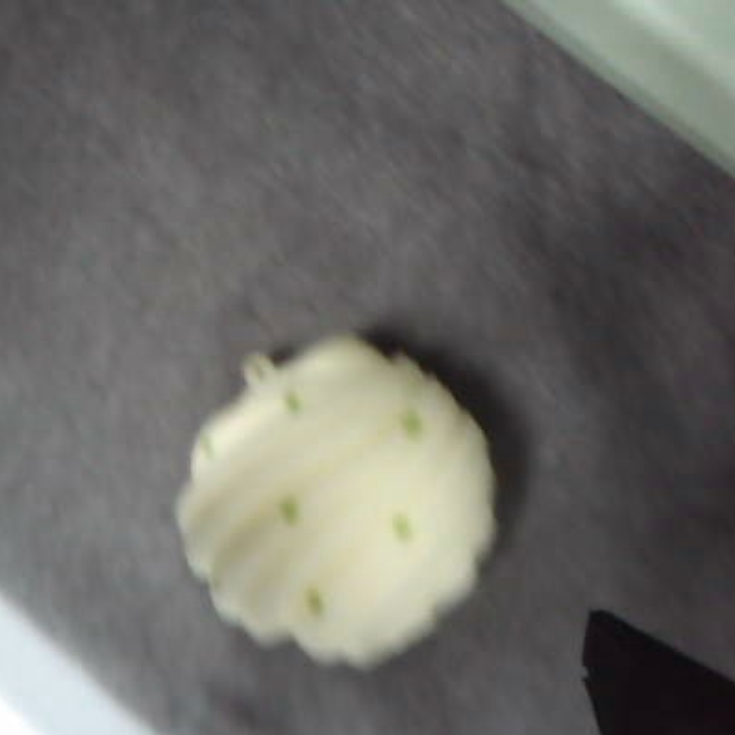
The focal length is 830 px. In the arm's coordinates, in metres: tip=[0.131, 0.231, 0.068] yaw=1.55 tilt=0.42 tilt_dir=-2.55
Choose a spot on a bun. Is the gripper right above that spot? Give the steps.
Bun: at (337, 497)
Where the gripper would land: (311, 608)
Gap right in the picture ≈ 0.004 m
Gap up in the picture ≈ 0.020 m
Picture right, in the arm's axes = (cos(yaw), sin(yaw)) = (cos(1.55), sin(1.55)) = (0.021, 1.000)
Picture up, in the arm's axes = (-sin(yaw), cos(yaw)) = (-1.000, 0.021)
Move = gap right × picture right + gap up × picture up = 0.004 × (0.021, 1.000) + 0.020 × (-1.000, 0.021) = (-0.020, 0.004) m
Goal = tip + move = (0.131, 0.231) + (-0.020, 0.004) = (0.111, 0.235) m
Distance to move = √((-0.020)² + 0.004²) = 0.02040 m
Lined up (within 0.02 m)? 0.02040 ≥ 0.02, so no
